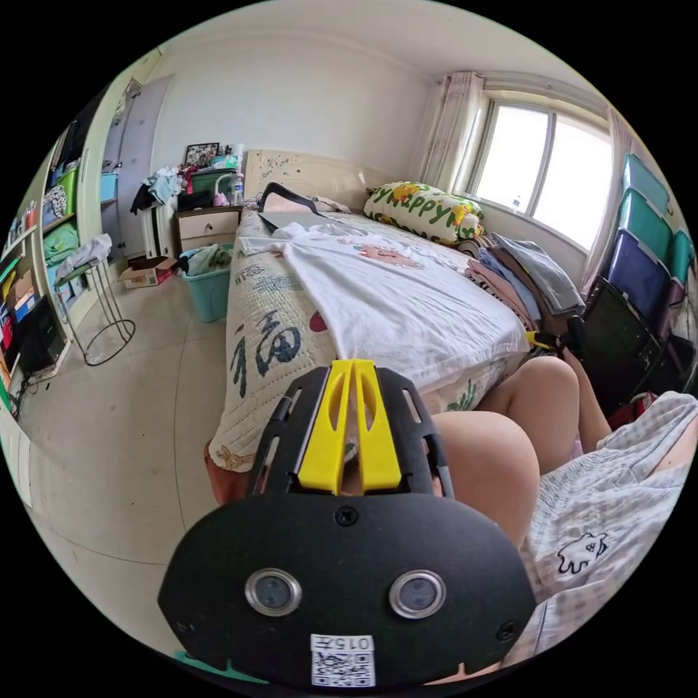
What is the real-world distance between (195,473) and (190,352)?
0.567 metres

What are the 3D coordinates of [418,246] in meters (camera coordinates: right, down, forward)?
(0.356, -0.564, 0.947)

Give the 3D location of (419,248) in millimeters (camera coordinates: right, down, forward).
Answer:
(339, -524, 893)

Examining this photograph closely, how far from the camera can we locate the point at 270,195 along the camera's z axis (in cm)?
124.7

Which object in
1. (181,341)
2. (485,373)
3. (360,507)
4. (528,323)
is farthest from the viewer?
(181,341)

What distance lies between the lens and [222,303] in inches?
36.87

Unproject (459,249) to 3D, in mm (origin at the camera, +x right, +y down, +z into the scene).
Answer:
(971, -938, 1518)

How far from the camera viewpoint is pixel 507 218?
1.331 meters

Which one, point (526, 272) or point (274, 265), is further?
point (526, 272)

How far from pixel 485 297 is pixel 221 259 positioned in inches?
48.53

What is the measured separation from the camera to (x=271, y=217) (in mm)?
987

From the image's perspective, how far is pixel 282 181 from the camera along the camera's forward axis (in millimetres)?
1599

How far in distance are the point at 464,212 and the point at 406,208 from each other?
53.0 centimetres

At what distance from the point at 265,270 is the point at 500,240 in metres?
0.855

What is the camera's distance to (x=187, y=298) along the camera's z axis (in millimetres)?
1084

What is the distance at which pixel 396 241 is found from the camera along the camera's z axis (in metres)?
0.952

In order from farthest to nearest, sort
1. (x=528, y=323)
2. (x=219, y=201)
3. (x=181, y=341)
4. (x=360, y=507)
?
(x=219, y=201), (x=181, y=341), (x=528, y=323), (x=360, y=507)

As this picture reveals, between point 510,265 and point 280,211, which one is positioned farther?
point 280,211

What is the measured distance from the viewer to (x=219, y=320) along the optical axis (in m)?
0.987

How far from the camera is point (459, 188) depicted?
1673 millimetres

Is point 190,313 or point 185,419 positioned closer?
point 185,419

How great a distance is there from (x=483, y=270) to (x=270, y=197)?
5.208ft

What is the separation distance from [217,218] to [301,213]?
2.378 ft
